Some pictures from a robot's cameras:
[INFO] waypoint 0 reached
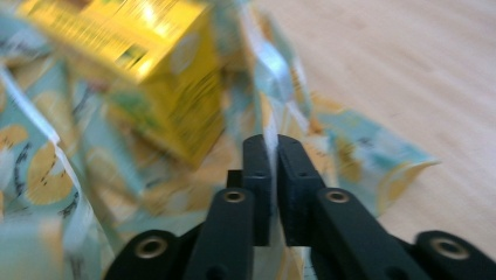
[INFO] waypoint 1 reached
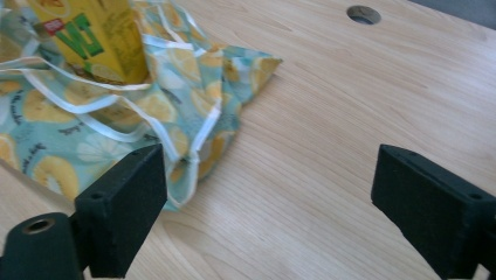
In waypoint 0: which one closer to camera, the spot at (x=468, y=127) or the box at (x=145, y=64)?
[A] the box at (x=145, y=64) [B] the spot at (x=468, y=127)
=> A
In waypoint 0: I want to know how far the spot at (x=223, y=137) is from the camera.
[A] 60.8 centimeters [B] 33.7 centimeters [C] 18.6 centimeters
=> C
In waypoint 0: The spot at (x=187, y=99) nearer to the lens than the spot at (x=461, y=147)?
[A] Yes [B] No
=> A
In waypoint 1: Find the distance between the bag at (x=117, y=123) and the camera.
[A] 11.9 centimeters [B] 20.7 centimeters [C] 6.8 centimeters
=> B
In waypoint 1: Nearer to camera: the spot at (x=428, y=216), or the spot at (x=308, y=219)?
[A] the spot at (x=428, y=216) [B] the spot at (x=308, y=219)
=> A
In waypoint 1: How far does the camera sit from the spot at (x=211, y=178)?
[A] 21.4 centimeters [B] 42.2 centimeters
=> A
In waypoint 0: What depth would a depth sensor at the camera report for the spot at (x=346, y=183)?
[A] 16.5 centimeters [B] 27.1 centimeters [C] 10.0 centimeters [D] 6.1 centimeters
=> A
